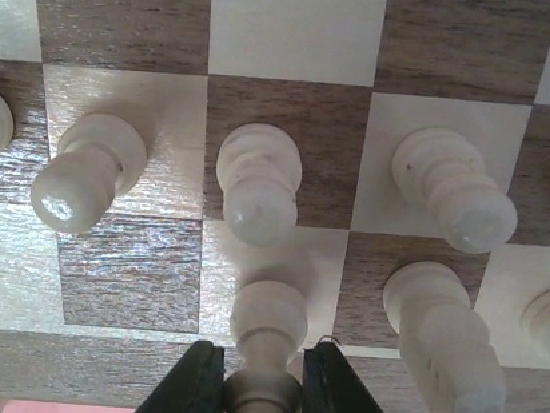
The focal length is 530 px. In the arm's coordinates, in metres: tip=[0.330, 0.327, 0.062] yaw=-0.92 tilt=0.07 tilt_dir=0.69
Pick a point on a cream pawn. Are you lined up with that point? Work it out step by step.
Cream pawn: pixel (259, 179)
Going straight down, the gripper lands at: (268, 370)
Gap right in the picture ≈ -0.001 m
Gap up in the picture ≈ 0.038 m
Picture right, in the arm's axes = (cos(yaw), sin(yaw)) = (cos(-0.92), sin(-0.92)) = (0.606, -0.796)
Picture up, in the arm's axes = (-sin(yaw), cos(yaw)) = (0.796, 0.606)
Move = gap right × picture right + gap up × picture up = -0.001 × (0.606, -0.796) + 0.038 × (0.796, 0.606) = (0.030, 0.024) m
New position = tip + move = (0.330, 0.327) + (0.030, 0.024) = (0.360, 0.351) m
Length of the move = √(0.030² + 0.024²) = 0.038 m
Lined up (within 0.02 m)? 0.038 ≥ 0.02, so no
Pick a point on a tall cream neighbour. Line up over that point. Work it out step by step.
Tall cream neighbour: pixel (442, 333)
Going straight down, the gripper lands at: (268, 370)
Gap right in the picture ≈ 0.031 m
Gap up in the picture ≈ 0.009 m
Picture right, in the arm's axes = (cos(yaw), sin(yaw)) = (cos(-0.92), sin(-0.92)) = (0.606, -0.796)
Picture up, in the arm's axes = (-sin(yaw), cos(yaw)) = (0.796, 0.606)
Move = gap right × picture right + gap up × picture up = 0.031 × (0.606, -0.796) + 0.009 × (0.796, 0.606) = (0.026, -0.019) m
New position = tip + move = (0.330, 0.327) + (0.026, -0.019) = (0.356, 0.308) m
Length of the move = √(0.026² + (-0.019)²) = 0.032 m
Lined up before moving (within 0.02 m)? 0.032 ≥ 0.02, so no
